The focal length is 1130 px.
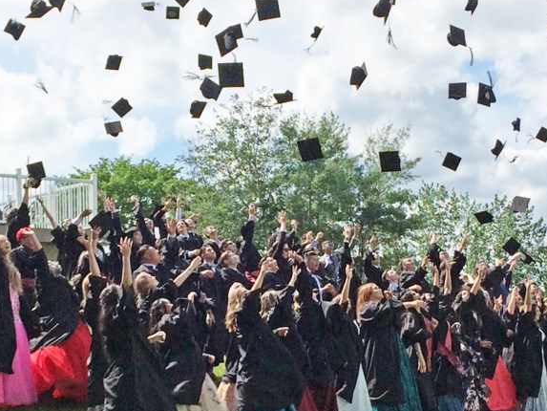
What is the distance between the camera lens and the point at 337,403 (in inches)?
528

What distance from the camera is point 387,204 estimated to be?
1601 inches

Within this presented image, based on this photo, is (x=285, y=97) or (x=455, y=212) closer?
(x=285, y=97)

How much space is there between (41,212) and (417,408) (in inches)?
472

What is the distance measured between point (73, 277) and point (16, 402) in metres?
1.97

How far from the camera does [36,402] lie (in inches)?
477

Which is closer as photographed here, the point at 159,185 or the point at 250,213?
the point at 250,213

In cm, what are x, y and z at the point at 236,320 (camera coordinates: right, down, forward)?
(-40, 122, 1203)

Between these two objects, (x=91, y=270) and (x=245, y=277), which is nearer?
(x=91, y=270)

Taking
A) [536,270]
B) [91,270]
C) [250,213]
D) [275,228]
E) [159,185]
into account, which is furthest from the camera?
[159,185]

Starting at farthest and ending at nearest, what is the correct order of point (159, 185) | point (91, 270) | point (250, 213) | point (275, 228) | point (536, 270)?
point (159, 185), point (536, 270), point (275, 228), point (250, 213), point (91, 270)

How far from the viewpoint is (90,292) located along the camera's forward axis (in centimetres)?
1065

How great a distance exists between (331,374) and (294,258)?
142 cm

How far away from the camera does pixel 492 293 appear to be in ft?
59.3

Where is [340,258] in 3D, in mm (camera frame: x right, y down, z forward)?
(1069, 849, 18186)

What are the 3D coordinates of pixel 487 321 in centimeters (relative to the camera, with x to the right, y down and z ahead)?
(309, 168, 1645)

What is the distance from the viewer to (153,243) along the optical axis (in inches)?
598

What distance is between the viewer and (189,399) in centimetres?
1085

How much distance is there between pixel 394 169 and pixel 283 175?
948 inches

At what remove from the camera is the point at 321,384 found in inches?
521

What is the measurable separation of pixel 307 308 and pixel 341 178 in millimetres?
26202

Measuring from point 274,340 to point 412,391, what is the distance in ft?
10.3

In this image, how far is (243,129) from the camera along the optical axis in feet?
139
